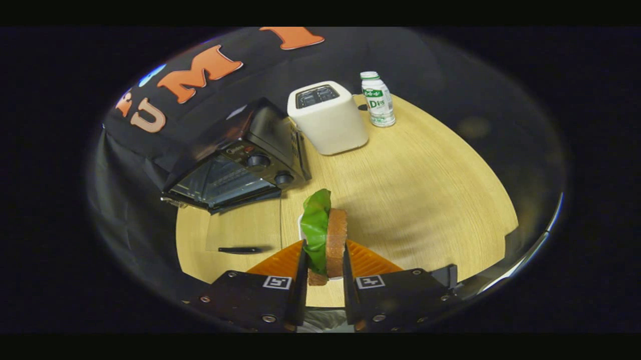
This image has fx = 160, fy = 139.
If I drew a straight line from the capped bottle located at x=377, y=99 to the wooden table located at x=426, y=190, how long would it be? Approx. 8.9 in
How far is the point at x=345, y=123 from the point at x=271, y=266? Approx. 10.8 in
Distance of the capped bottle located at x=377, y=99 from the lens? Approx. 10.9 in
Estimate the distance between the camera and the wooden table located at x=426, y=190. Approx. 9.8 in
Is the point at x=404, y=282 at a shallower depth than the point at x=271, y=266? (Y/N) Y
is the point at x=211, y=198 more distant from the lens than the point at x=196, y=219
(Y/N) N
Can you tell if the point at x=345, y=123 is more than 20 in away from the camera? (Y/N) N
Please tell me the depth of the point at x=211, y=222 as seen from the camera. Approx. 17.4 in
